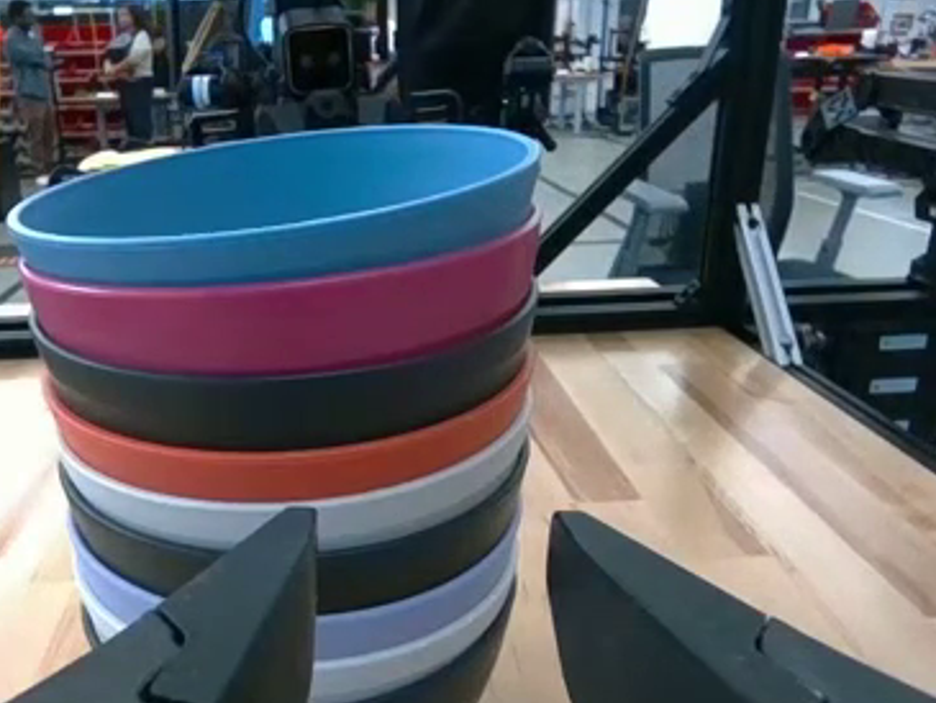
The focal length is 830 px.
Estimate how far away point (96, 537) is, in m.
0.216
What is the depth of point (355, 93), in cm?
57.1
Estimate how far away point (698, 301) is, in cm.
76.4
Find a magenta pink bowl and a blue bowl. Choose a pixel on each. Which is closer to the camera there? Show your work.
Magenta pink bowl: pixel (380, 314), depth ≈ 18.4 cm
Blue bowl: pixel (329, 178), depth ≈ 30.2 cm
Compare the depths: 18.4 < 30.2
Closer: magenta pink bowl
